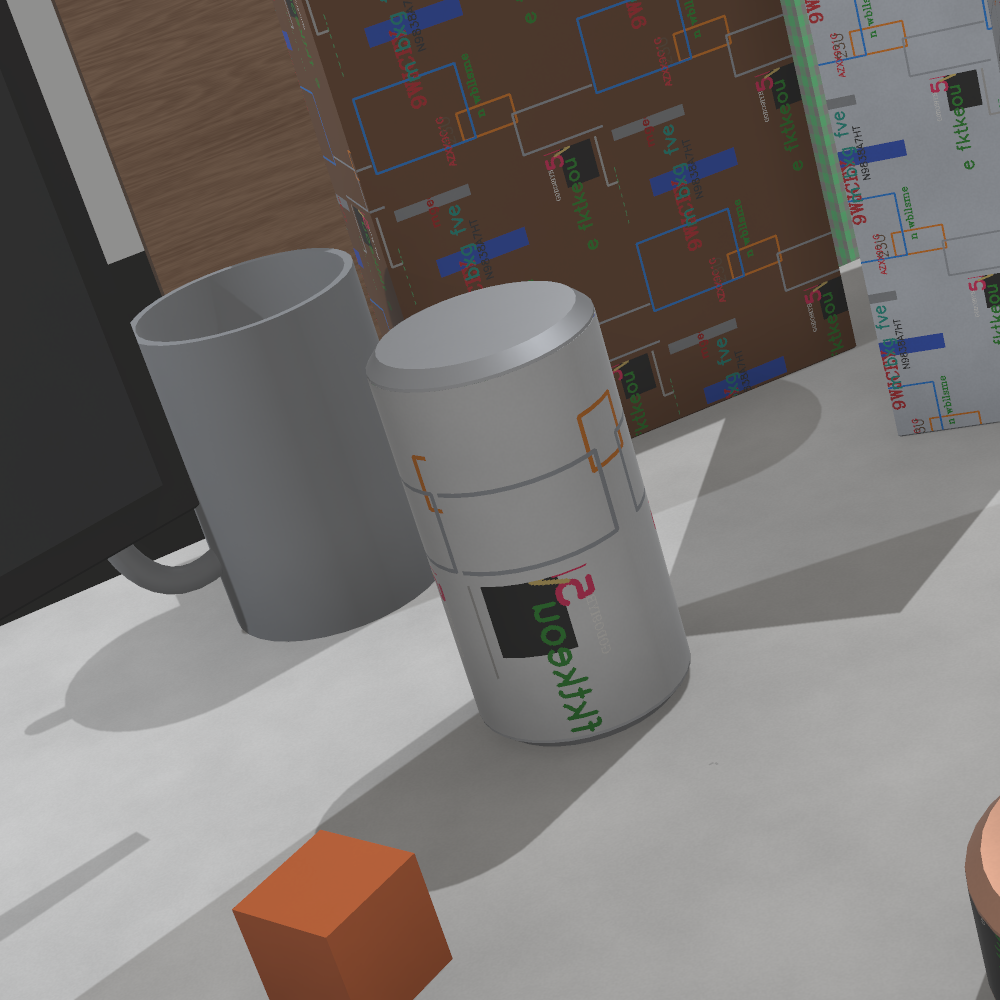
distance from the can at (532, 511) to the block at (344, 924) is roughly 12.7 cm
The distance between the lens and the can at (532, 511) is 52.7 cm.
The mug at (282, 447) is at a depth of 64.1 cm.
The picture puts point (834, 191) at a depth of 235.3 cm.
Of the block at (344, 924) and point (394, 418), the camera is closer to the block at (344, 924).
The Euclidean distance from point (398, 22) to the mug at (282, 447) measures 15.4 cm.
